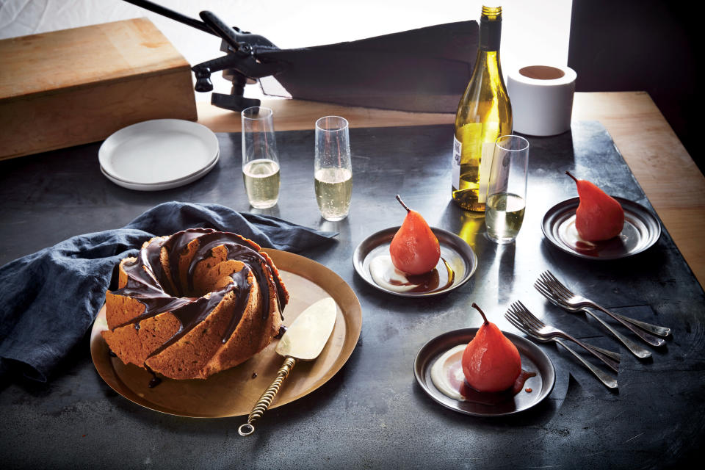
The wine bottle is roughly 8 centimeters across.
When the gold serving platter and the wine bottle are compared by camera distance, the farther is the wine bottle.
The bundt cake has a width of 22 centimeters.
